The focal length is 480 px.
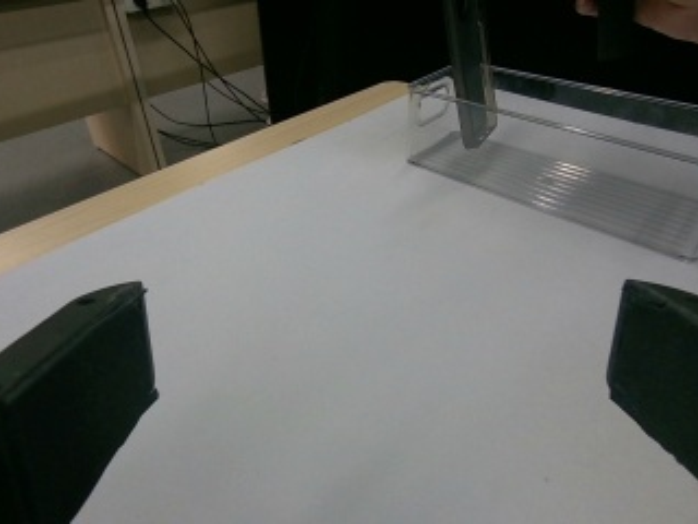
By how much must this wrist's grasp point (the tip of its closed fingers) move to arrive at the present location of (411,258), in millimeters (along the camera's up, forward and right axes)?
(10, 231, 37)

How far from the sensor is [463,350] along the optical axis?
0.277 m

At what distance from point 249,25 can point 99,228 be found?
153.6cm

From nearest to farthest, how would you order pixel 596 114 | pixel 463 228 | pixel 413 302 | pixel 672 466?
pixel 672 466
pixel 413 302
pixel 463 228
pixel 596 114

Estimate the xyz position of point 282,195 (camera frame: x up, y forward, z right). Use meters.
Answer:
(0.059, 0.417, -0.059)

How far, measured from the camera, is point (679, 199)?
0.377 m

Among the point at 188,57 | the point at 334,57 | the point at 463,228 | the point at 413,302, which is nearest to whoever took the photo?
the point at 413,302

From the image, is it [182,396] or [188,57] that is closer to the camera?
[182,396]

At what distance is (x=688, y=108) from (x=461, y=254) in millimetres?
209

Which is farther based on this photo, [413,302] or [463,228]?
[463,228]

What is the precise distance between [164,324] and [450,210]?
23.7 cm

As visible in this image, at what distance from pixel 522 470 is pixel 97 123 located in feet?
7.036

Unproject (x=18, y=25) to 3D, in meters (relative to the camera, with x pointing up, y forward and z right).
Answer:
(0.647, 1.274, -0.904)

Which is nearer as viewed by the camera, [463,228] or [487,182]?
[463,228]

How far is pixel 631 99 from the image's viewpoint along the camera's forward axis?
0.382m

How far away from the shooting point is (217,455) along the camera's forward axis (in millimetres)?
227

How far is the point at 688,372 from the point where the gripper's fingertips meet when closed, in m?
0.061

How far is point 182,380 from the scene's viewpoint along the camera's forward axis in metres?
0.262

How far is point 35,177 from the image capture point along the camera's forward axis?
6.136 feet

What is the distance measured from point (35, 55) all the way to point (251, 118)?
35.06 inches

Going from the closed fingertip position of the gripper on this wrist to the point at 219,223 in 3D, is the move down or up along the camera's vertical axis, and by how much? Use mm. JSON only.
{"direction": "up", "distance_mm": 39}

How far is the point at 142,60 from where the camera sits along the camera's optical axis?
1535 mm

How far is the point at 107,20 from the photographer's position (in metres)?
1.419

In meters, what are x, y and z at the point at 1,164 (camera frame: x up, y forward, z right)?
(0.408, 1.958, -1.464)

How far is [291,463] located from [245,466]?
22 millimetres

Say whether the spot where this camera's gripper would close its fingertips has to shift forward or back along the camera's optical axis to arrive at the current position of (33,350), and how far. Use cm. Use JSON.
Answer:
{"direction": "back", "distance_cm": 5.1}

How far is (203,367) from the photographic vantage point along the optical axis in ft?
0.881
